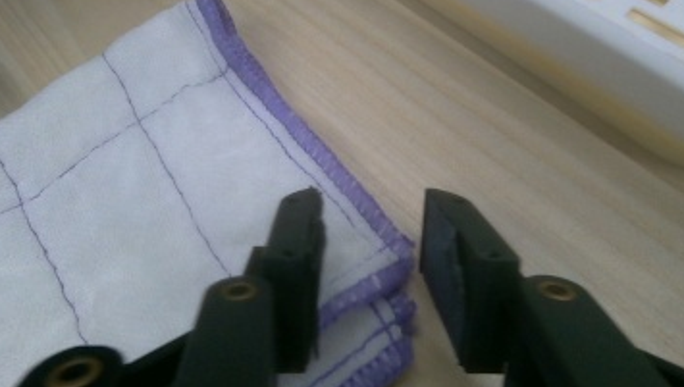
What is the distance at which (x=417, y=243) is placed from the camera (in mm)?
105

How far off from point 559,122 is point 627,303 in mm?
56

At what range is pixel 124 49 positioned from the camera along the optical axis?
137mm

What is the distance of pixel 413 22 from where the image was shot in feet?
0.497

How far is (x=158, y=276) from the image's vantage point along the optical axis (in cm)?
10.5

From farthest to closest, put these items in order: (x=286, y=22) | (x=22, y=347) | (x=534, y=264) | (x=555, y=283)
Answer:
(x=286, y=22) → (x=534, y=264) → (x=22, y=347) → (x=555, y=283)

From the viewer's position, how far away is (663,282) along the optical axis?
11.4cm

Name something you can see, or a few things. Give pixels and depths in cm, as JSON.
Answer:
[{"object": "towel", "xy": [116, 185], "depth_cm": 11.9}]

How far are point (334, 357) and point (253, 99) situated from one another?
7.5cm

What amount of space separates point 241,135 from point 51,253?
60 millimetres

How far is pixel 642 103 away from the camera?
0.379 feet

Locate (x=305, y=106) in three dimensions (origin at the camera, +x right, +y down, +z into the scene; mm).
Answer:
(-13, -30, 145)

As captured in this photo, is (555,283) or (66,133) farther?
(66,133)

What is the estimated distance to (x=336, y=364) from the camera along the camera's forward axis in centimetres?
9.0

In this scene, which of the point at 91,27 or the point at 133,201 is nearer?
the point at 133,201

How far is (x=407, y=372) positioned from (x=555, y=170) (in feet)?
0.243

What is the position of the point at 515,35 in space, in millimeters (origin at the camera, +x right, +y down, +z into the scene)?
(54, -49, 132)

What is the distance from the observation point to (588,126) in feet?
0.430
